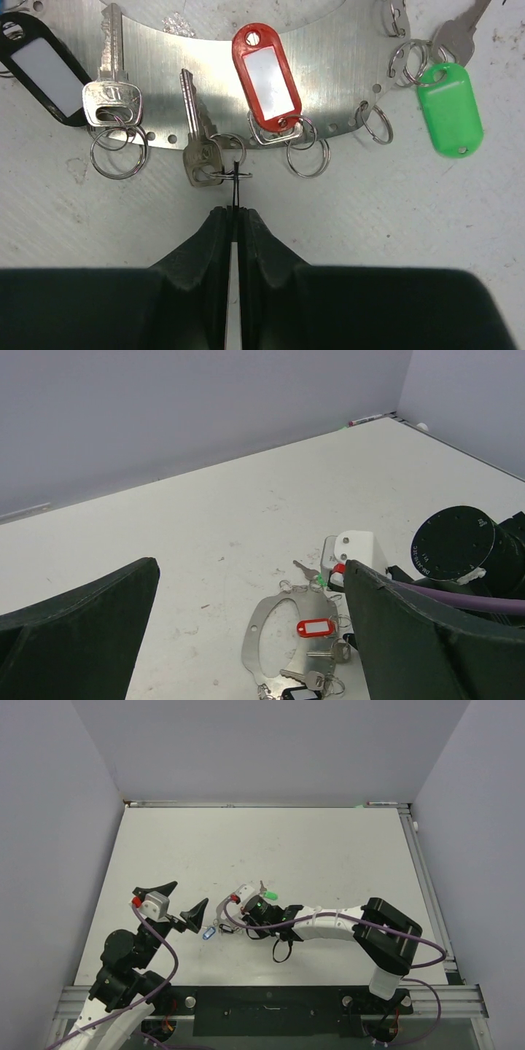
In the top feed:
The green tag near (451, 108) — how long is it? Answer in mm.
Maybe 49 mm.
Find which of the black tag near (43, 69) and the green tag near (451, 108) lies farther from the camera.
It's the green tag.
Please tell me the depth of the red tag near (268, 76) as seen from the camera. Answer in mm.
About 143 mm.
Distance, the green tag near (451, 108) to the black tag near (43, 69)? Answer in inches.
Straight line: 7.3 in.
